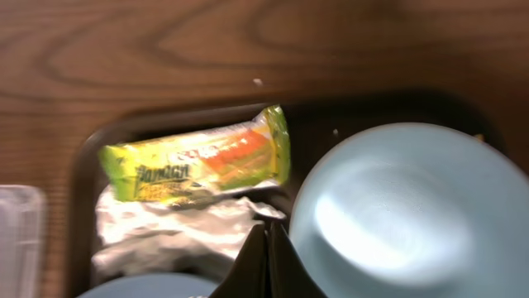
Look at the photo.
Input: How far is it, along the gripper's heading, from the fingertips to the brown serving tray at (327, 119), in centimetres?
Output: approximately 11.4 cm
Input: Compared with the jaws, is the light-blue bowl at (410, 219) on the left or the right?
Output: right
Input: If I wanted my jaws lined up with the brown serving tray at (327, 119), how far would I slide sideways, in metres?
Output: right 0.047 m
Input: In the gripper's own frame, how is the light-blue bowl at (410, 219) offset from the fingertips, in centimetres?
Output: right 9.2 cm / down 3.9 cm / forward 6.2 cm
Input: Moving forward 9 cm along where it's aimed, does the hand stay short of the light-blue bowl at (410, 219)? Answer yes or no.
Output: no
